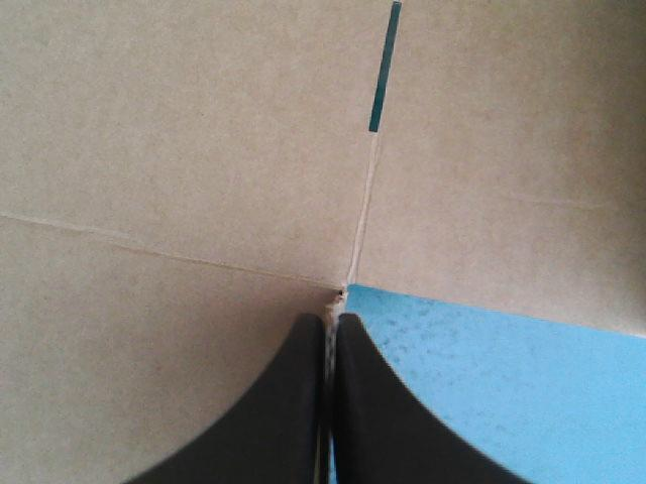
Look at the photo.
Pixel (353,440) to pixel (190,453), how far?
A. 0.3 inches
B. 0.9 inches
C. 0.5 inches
B

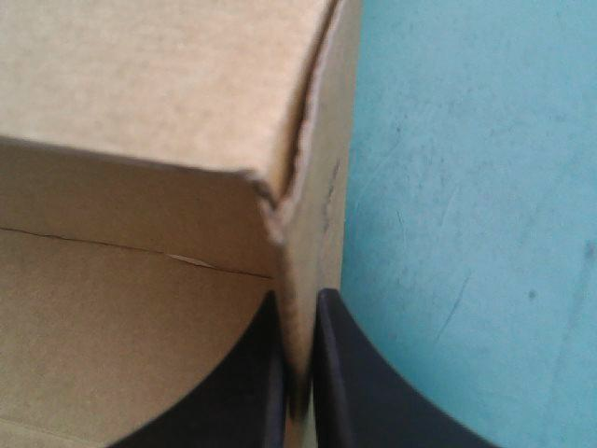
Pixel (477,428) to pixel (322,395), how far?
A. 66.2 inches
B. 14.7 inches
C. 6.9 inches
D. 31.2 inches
C

